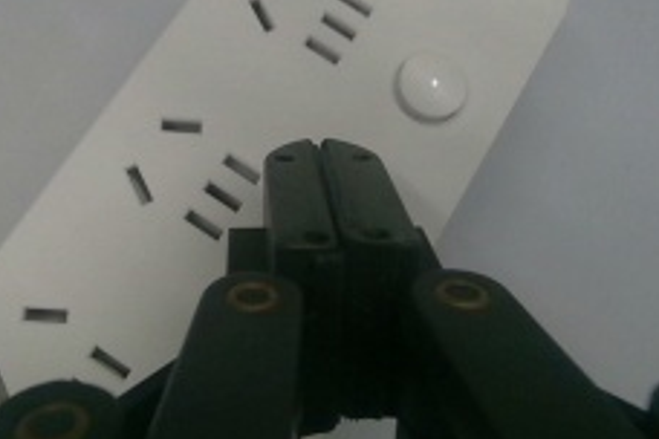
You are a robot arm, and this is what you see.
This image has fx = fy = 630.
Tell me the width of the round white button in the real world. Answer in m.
Approx. 0.014 m.
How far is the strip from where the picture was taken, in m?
Approx. 0.121 m.
